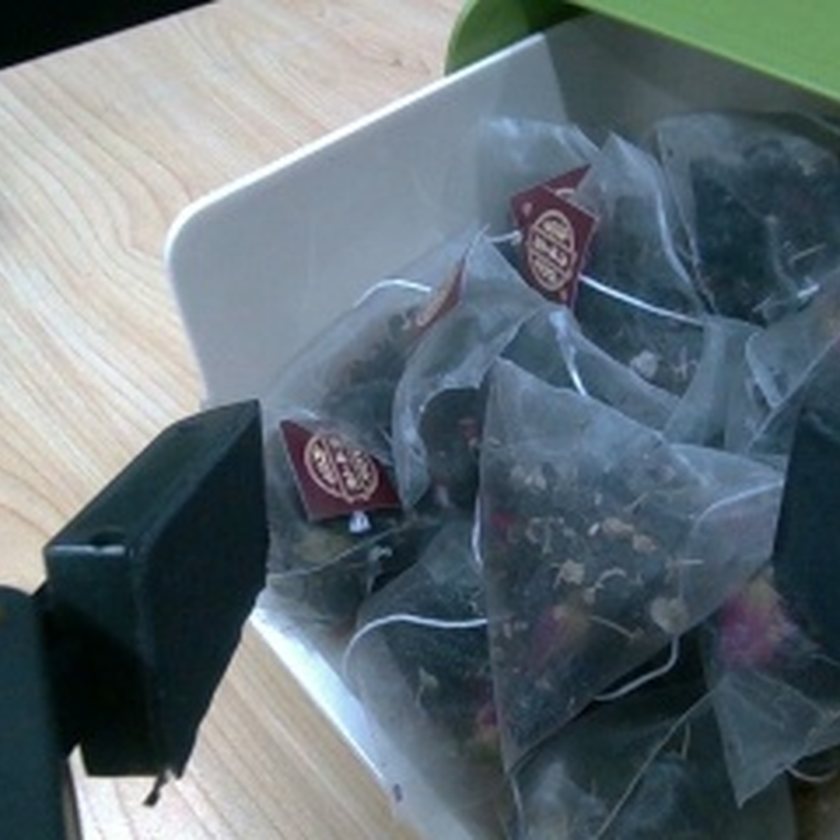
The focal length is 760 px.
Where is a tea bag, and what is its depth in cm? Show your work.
Position in the image: (624, 519)
Endpoints: (484, 558), (730, 593)
Span in the image = √((730 - 484)² + (593 - 558)²) = 248 px
Physical span ≈ 3.7 cm
Distance = focal length × physical span / span in the image = 760 × 3.7 / 248 = 11.3 cm
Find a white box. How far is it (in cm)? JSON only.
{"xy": [309, 229], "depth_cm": 14.9}
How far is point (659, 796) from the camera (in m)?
0.096
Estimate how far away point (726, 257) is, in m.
0.143
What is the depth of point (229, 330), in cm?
14.9
